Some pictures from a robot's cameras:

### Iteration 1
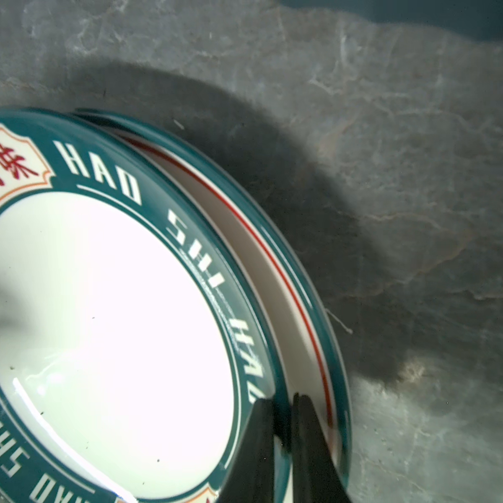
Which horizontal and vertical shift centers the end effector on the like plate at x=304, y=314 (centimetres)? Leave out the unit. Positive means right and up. [+0.8, +3.6]

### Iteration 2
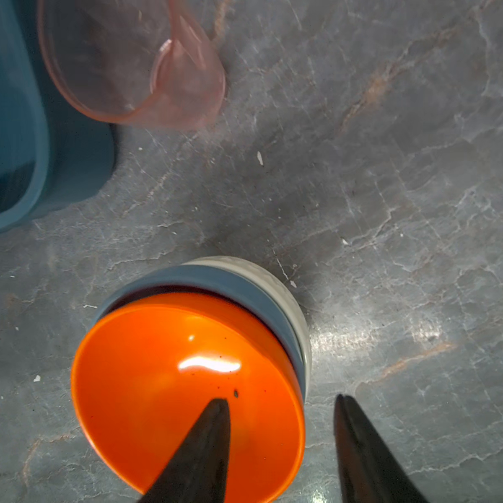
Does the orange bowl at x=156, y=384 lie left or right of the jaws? left

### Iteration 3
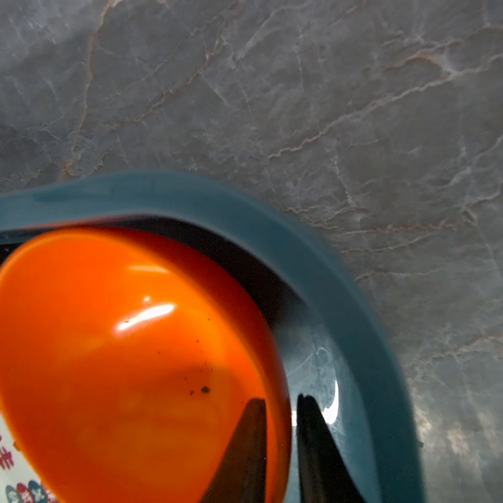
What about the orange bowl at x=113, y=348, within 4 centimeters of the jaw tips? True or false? False
